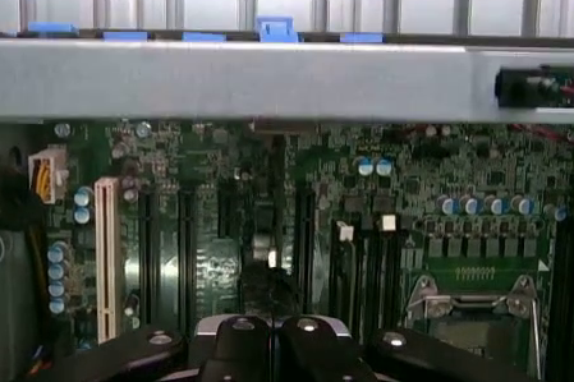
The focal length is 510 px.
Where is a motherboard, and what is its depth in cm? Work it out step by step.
Pixel: (419, 226)
Opposite edges: (48, 237), (554, 251)
Size in the image = √((554 - 48)² + (251 - 237)²) = 506 px
Physical size ≈ 27.3 cm
Distance from the camera = focal length × physical size / size in the image = 510 × 27.3 / 506 = 27.5 cm
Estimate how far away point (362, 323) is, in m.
0.271
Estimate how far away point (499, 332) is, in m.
0.275
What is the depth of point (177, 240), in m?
0.265
